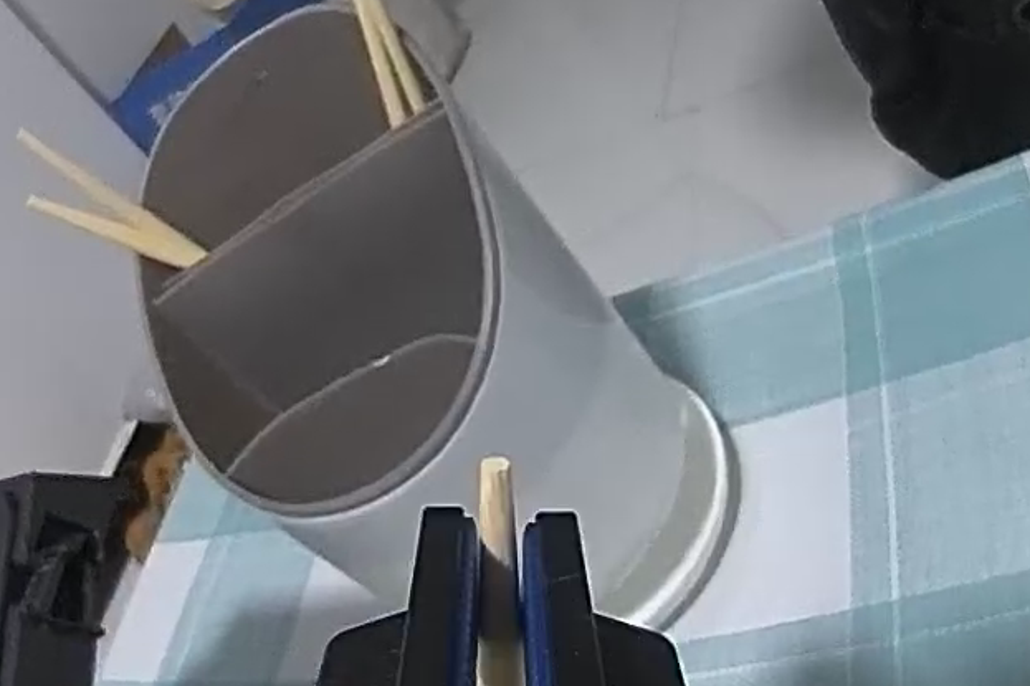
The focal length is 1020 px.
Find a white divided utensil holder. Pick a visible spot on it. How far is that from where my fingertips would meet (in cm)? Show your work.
Where the fingertips would meet: pixel (511, 557), depth ≈ 12.9 cm
White divided utensil holder: pixel (386, 318), depth ≈ 27.7 cm
Ahead = object depth - fingertip depth = 27.7 - 12.9 = 14.8 cm
Right of the fingertips ≈ -3.3 cm
Down from the fingertips ≈ -2.5 cm
Straight-line distance = √(ahead² + right² + down²) = √(14.8² + (-3.3)² + (-2.5)²) = 15.4 cm
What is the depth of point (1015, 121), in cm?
44.1
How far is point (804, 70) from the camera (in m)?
1.181
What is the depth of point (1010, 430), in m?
0.253
